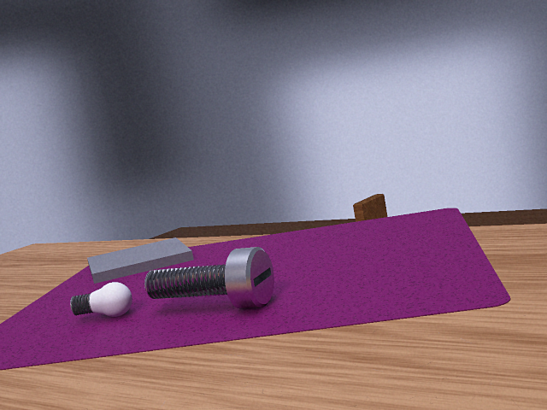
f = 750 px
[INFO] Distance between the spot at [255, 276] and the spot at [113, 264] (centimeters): 24 centimeters
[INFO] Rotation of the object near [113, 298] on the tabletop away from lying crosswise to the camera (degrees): 4°
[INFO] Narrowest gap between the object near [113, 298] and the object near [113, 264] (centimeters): 11 centimeters
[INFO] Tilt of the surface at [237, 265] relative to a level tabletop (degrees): 49°
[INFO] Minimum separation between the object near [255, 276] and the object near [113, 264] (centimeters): 14 centimeters
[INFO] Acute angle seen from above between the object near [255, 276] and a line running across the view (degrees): 23°
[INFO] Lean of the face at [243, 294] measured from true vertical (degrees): 16°
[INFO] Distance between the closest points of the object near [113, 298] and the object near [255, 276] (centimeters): 2 centimeters
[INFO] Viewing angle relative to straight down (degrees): 82°
